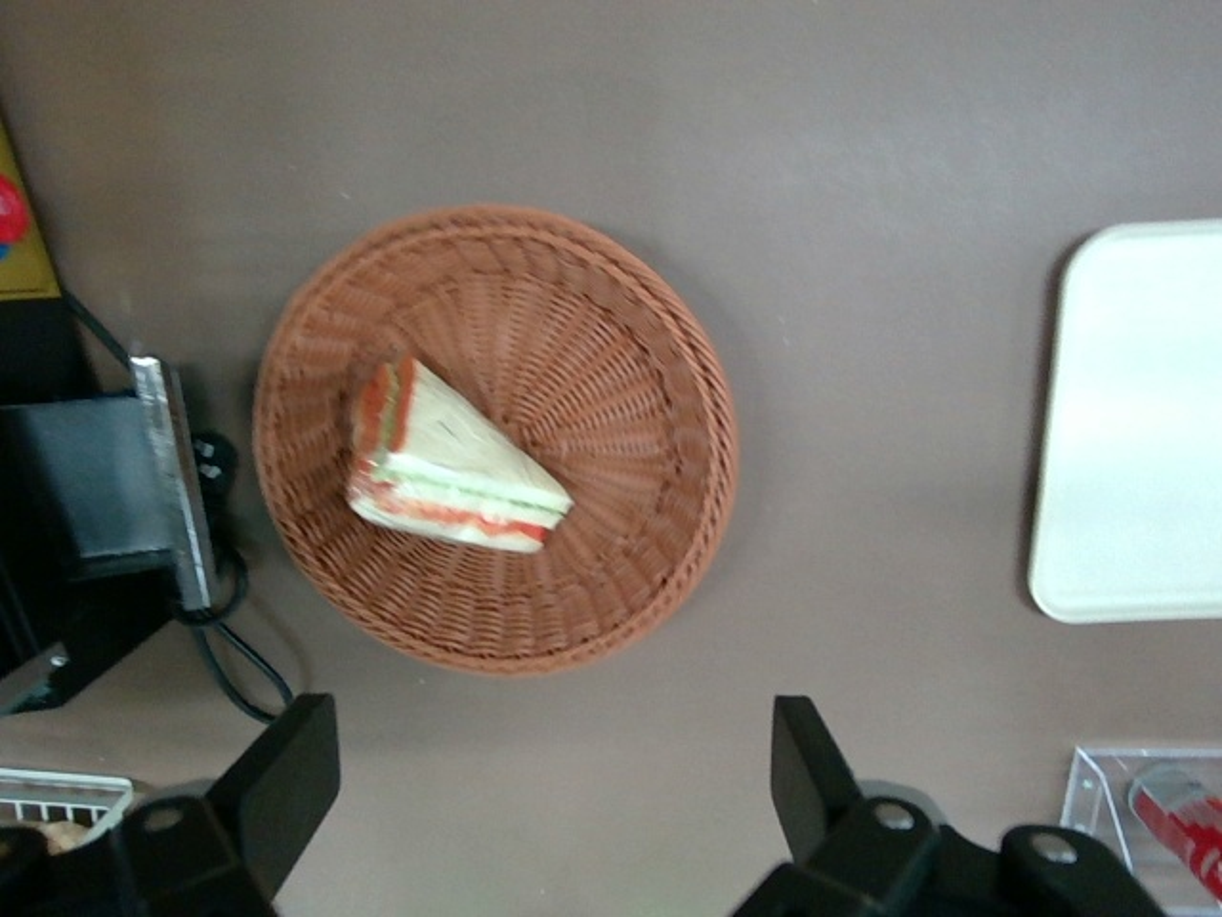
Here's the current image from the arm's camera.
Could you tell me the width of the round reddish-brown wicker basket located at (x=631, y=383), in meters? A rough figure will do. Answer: Approx. 0.29 m.
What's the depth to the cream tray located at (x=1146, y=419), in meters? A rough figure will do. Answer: Approx. 0.48 m.
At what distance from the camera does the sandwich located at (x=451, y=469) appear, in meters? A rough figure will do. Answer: Approx. 0.40 m.
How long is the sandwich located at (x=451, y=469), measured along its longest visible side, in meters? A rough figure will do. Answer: Approx. 0.14 m.
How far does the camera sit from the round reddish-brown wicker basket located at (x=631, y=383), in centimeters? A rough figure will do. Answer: Approx. 47 cm.
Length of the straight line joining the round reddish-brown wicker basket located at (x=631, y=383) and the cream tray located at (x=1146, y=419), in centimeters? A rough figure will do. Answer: Approx. 34 cm.
